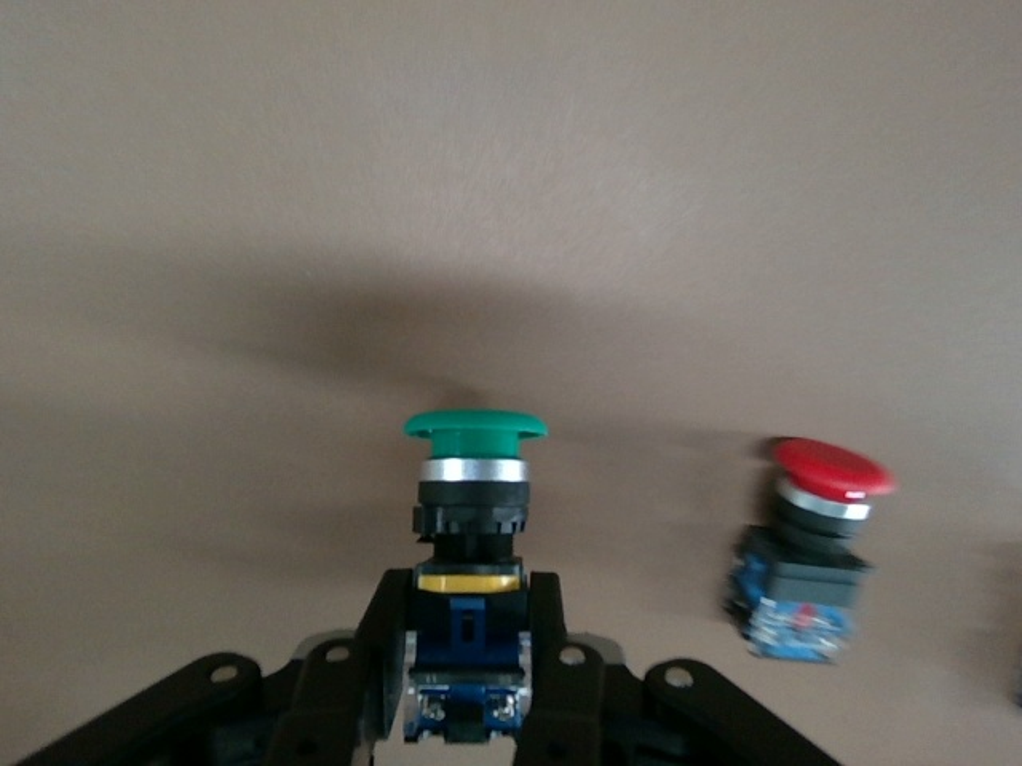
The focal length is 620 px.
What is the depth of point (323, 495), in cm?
23.1
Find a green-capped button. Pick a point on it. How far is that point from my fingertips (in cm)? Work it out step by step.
Where the fingertips would meet: pixel (474, 610), depth: about 16.4 cm
Green-capped button: pixel (459, 431), depth: about 15.5 cm
Ahead = object depth - fingertip depth = 15.5 - 16.4 = -0.9 cm
Right of the fingertips: about -0.3 cm
Down from the fingertips: about -4.8 cm
Straight-line distance = sqrt(ahead^2 + right^2 + down^2) = sqrt((-0.9)^2 + (-0.3)^2 + (-4.8)^2) = 4.9 cm
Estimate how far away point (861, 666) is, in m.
0.262
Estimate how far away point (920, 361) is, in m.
0.233
